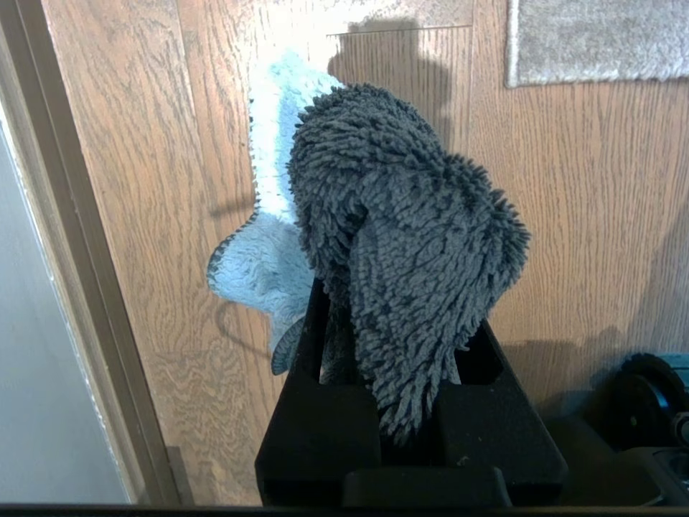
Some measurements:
Could you estimate how far point (73, 424) is from the camera?
A) 0.448 m
B) 0.296 m
C) 0.677 m
D) 1.024 m
Answer: A)
Which is the more distant of point (206, 339) and point (563, 177)?
A) point (563, 177)
B) point (206, 339)
Answer: B)
Which one is more in the foreground, point (169, 493) or point (312, 34)?
A) point (169, 493)
B) point (312, 34)
Answer: B)
distance from point (206, 339) to point (563, 177)?
A) 0.415 m
B) 0.185 m
C) 0.277 m
Answer: A)
Point (140, 455) and point (229, 82): which of them is farther from the lens?
A) point (229, 82)
B) point (140, 455)
Answer: B)
Calculate the distance from point (312, 34) to point (169, 493).
A) 0.576 m
B) 0.345 m
C) 0.962 m
Answer: A)
